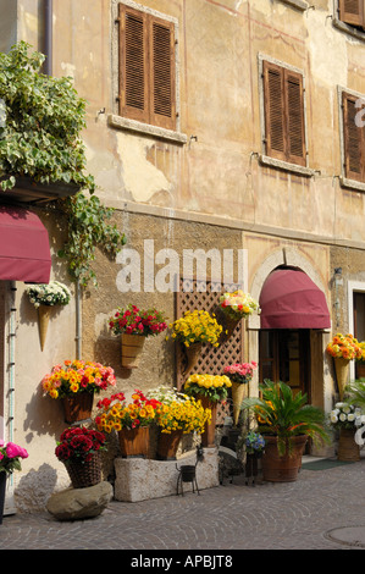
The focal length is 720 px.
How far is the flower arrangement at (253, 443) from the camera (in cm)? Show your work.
Edge pixels: (254, 431), (254, 453)
True size ≈ 30.1 cm
Apparent size = 453 - 431 = 22 px
Depth = focal length * true size / apparent size = 720 * 30.1 / 22 = 985.1 cm
